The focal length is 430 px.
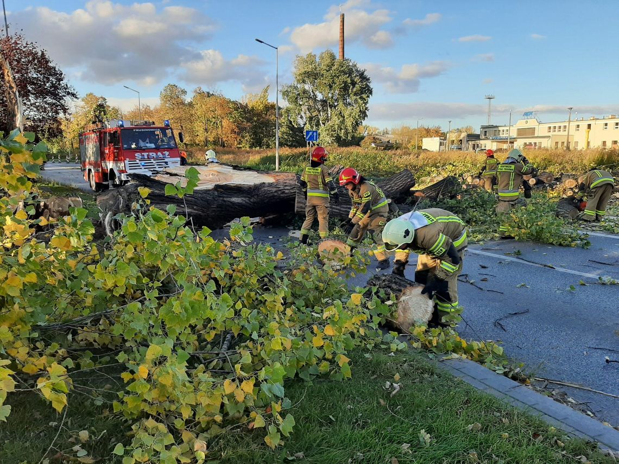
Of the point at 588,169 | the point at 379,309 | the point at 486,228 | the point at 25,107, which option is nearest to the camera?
the point at 379,309

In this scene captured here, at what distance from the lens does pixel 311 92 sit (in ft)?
135

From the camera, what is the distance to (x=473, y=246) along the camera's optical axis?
8570 millimetres

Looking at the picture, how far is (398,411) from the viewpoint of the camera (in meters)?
2.81

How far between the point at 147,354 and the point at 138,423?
57 centimetres

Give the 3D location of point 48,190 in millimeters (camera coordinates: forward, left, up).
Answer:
(14172, 8533, 1367)

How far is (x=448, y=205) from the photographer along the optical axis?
1066cm

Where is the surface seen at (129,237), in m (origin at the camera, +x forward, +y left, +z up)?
(2.52, 1.05, -0.03)

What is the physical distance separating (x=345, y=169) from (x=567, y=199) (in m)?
6.33

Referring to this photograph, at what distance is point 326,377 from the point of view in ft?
10.6

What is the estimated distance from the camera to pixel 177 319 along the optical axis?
92.0 inches

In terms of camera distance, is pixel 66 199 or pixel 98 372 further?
pixel 66 199

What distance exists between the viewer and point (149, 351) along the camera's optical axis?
2080mm

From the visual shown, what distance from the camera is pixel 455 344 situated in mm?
3840

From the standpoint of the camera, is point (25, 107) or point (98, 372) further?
point (25, 107)

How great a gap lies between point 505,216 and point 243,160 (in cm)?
2350

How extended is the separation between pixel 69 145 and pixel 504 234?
5141 centimetres

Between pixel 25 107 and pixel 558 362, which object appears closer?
pixel 558 362

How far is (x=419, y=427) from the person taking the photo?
8.68 ft

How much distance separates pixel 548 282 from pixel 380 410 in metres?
4.43

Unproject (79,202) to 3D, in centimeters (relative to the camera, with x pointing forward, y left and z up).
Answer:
(867, 461, 60)

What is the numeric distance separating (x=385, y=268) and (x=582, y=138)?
74309 millimetres

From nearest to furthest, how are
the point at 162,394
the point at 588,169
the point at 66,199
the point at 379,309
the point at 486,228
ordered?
the point at 162,394 < the point at 379,309 < the point at 66,199 < the point at 486,228 < the point at 588,169
